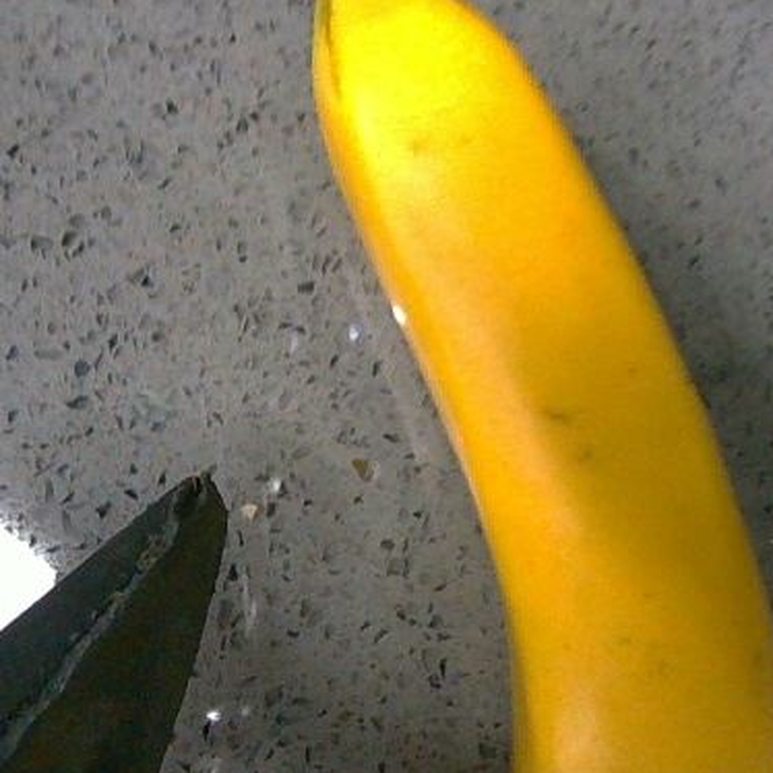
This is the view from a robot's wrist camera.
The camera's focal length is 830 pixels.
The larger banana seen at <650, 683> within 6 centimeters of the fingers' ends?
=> Yes.
